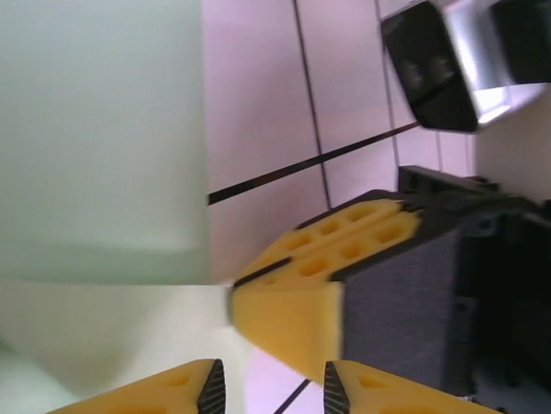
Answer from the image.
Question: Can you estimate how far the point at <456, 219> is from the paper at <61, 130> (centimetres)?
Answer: 11.1 cm

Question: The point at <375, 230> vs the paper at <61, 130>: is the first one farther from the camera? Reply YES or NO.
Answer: YES

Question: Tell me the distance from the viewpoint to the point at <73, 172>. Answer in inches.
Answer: 4.4 in

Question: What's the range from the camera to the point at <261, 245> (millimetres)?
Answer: 175 mm

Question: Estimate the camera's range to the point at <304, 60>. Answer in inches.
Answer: 8.1 in

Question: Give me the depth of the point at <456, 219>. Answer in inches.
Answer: 4.6 in

